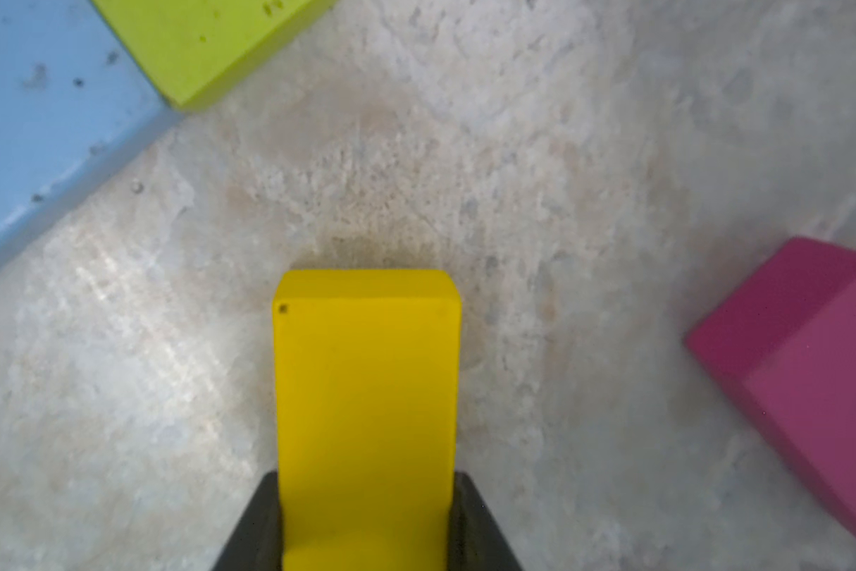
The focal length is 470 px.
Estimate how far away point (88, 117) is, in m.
0.07
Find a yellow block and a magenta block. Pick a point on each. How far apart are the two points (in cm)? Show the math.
Yellow block: pixel (366, 327), depth ≈ 7.4 cm
Magenta block: pixel (822, 357), depth ≈ 8.2 cm
Difference across the image ≈ 8.0 cm
Depth difference = 8.2 − 7.4 = 0.8 cm
Straight-line distance = √(difference across the image² + depth difference²) = √(8.0² + 0.8²) = 8.0 cm
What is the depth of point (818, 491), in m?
0.10
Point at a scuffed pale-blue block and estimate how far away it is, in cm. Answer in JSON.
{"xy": [0, 101], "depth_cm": 6.8}
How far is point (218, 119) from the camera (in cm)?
8.3
